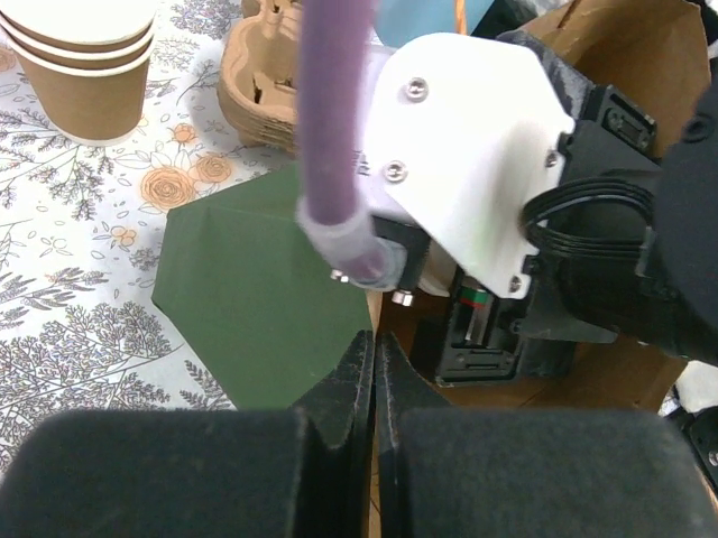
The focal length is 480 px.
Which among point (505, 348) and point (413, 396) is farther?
point (505, 348)

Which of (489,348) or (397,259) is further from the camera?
(489,348)

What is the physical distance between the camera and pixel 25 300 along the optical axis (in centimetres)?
32.1

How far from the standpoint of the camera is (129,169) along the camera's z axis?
381 millimetres

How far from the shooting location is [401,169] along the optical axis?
11.5cm

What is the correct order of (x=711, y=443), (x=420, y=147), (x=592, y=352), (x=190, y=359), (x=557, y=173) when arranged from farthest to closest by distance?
(x=711, y=443)
(x=190, y=359)
(x=592, y=352)
(x=557, y=173)
(x=420, y=147)

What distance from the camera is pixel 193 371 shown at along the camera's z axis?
33.8 cm

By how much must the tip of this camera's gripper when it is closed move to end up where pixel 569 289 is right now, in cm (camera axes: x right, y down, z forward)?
(6.6, -1.3, 1.2)

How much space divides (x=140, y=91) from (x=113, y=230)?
101 millimetres

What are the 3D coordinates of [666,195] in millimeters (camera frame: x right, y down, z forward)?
(48, -11, 72)

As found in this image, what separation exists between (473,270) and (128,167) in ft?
1.11

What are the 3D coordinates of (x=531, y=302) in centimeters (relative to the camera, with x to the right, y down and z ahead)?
(5.8, 1.1, 15.8)

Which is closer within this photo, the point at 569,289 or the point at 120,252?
the point at 569,289

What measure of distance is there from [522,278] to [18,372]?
308mm

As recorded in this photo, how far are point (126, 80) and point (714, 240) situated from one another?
13.58 inches

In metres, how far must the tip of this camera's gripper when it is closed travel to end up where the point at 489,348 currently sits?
0.05

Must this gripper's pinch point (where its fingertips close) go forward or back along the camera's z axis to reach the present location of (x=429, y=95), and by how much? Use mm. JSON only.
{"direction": "back", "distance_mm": 35}

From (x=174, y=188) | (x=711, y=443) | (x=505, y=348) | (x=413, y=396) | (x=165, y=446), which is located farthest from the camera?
(x=711, y=443)

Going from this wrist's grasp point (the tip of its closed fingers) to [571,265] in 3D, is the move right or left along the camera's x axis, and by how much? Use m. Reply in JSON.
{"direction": "right", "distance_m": 0.065}

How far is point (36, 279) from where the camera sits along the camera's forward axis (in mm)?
328

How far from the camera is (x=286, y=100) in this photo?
424 millimetres

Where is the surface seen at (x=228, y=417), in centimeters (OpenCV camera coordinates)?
(-0.9, 1.1, 3.5)

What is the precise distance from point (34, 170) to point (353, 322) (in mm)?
325

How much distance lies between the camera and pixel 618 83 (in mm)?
200

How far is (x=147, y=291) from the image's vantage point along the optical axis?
34.9 cm

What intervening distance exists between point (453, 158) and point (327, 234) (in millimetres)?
55

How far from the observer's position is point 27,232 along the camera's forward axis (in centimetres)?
33.8
